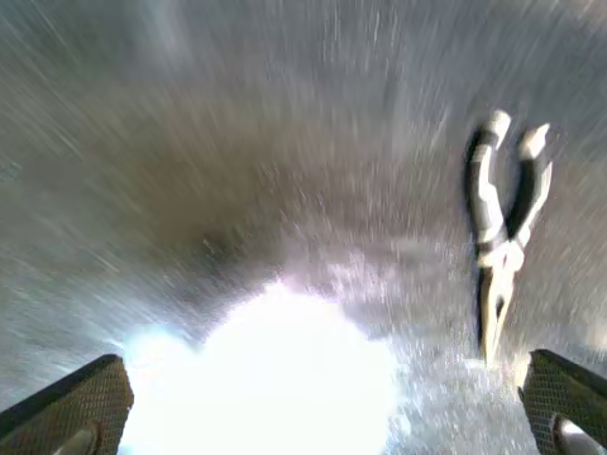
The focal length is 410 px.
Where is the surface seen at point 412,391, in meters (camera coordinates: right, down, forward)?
(0.072, 0.107, 0.265)

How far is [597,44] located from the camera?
30.4 centimetres

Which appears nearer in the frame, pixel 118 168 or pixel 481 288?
pixel 118 168

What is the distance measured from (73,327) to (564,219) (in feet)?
1.08

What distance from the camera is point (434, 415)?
267mm

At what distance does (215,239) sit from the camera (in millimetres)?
242

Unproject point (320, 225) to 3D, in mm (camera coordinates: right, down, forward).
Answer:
(11, -1, 256)

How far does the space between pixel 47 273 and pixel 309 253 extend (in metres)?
0.14

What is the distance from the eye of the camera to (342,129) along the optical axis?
261 mm

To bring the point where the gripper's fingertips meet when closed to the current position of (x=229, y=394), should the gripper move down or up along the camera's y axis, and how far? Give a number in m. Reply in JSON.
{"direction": "down", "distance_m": 0.061}

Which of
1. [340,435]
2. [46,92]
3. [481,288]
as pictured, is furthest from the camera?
[481,288]

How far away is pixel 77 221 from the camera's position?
225 mm

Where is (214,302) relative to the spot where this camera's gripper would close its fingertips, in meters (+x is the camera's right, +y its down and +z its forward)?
(-0.055, 0.008, 0.144)

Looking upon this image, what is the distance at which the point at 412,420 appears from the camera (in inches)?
10.39

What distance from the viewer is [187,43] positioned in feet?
0.79

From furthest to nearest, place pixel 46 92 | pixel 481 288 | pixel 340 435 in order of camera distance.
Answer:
pixel 481 288 > pixel 340 435 > pixel 46 92

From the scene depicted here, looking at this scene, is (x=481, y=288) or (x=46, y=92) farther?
(x=481, y=288)

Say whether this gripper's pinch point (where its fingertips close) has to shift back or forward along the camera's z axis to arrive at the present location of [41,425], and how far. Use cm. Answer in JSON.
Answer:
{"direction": "back", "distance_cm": 2.1}

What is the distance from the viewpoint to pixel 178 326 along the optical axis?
0.770 feet

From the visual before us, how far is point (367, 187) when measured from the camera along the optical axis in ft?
0.86

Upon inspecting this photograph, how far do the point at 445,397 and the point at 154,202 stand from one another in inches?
8.77

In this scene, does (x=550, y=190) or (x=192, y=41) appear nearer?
(x=192, y=41)

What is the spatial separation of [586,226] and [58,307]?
0.35 meters

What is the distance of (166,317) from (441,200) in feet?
0.62

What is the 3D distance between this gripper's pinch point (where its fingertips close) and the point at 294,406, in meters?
0.17

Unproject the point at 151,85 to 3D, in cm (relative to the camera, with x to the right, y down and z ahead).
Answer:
(-8.7, -8.1, 23.7)

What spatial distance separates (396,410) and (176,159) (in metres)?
0.21
